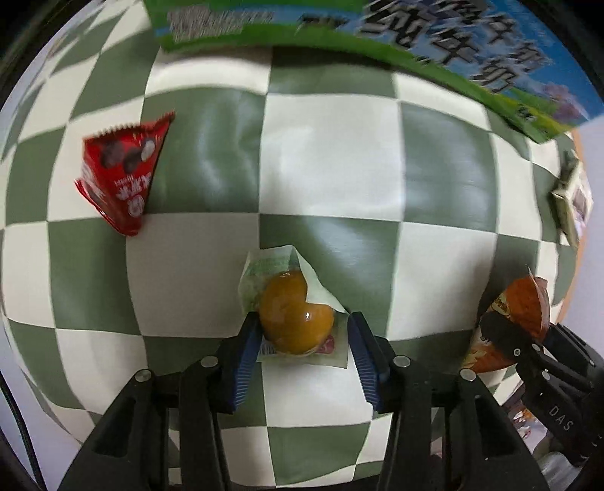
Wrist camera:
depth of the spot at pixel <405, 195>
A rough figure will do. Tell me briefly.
From where the picture was taken, the spot at pixel <405, 195> is about 12 cm away.
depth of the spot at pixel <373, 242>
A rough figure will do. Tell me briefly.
From where the picture was taken, the spot at pixel <373, 242> is about 12 cm away.
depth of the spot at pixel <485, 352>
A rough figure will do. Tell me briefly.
From where the picture was taken, the spot at pixel <485, 352> is about 11 cm away.
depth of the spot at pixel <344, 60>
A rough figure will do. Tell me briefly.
From where the picture was taken, the spot at pixel <344, 60> is about 11 cm away.
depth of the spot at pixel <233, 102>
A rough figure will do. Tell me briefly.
From where the picture was taken, the spot at pixel <233, 102> is about 11 cm away.
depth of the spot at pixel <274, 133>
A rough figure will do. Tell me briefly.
From where the picture was taken, the spot at pixel <274, 133> is about 12 cm away.
